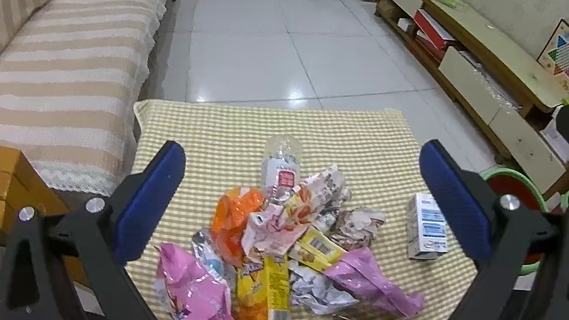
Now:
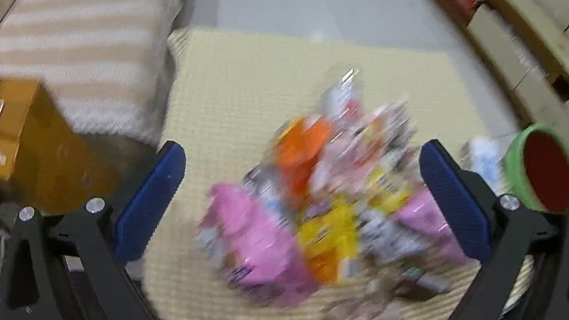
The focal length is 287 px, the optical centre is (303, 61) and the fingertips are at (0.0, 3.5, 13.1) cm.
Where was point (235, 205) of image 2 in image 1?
[176, 261]
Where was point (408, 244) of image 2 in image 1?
[342, 297]
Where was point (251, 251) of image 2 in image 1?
[188, 299]
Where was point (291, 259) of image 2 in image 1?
[222, 307]
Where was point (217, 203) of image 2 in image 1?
[163, 259]
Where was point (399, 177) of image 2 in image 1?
[334, 237]
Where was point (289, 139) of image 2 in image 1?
[222, 208]
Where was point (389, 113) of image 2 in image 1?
[321, 180]
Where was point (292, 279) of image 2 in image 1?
out of view
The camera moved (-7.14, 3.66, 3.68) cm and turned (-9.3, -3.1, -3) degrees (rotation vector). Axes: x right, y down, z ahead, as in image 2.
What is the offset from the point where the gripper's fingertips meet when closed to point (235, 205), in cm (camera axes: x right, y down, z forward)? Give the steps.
In image 1: (176, 261)
Lens distortion: too large to triangulate
Estimated depth ~ 23.6 cm
Right of the camera ~ -6.4 cm
Down from the camera ~ 13.3 cm
From the fingertips = (right, down, depth) - fingertips = (-6.4, 13.3, 23.6) - (0.0, 3.5, 13.1) = (-6.4, 9.8, 10.5) cm
If I closed now, would that point be between the fingertips? no
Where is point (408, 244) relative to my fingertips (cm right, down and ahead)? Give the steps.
In image 1: (342, 297)
Lens distortion: too large to triangulate
Estimated depth ~ 25.3 cm
Right of the camera ~ 11.6 cm
Down from the camera ~ 20.1 cm
From the fingertips = (right, down, depth) - fingertips = (11.6, 20.1, 25.3) - (0.0, 3.5, 13.1) = (11.6, 16.6, 12.2) cm
If I closed now, would that point be between the fingertips? no
